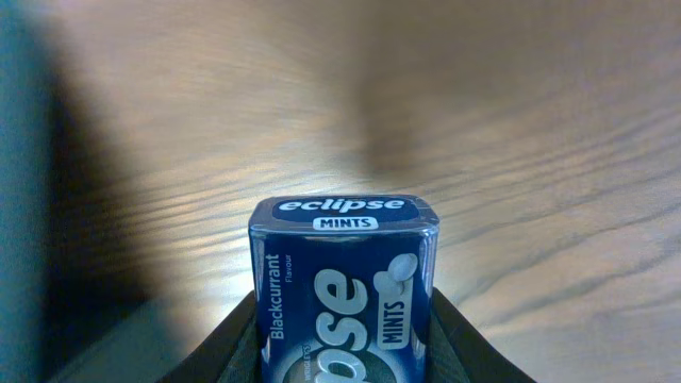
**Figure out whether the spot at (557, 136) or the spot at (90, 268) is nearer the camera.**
The spot at (557, 136).

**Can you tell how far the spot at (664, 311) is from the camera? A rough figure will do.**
169 millimetres.

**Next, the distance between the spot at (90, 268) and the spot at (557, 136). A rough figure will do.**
264 millimetres.

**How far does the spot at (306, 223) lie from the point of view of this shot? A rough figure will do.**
72 millimetres.

